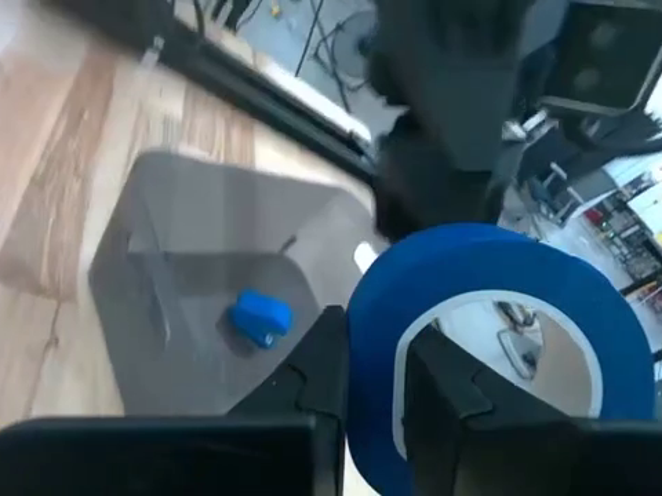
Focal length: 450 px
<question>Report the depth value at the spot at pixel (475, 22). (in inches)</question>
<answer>It's roughly 5.1 inches from the lens.</answer>
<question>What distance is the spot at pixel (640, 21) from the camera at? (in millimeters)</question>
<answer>169 millimeters or so.</answer>
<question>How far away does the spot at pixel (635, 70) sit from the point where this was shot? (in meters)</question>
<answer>The depth is 0.178 meters.</answer>
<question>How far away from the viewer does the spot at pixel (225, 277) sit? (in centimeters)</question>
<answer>Close to 32.3 centimeters.</answer>
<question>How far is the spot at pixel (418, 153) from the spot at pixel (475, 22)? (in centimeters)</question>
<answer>It comes to 4.5 centimeters.</answer>
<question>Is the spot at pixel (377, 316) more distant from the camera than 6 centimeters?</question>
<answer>Yes</answer>
